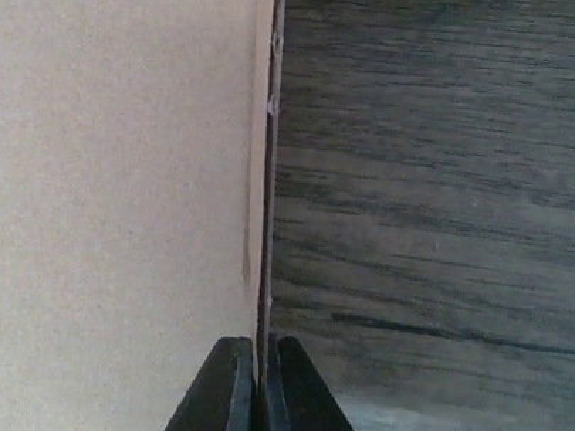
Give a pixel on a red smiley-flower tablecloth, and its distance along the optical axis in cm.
can't see any red smiley-flower tablecloth
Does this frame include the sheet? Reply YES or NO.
YES
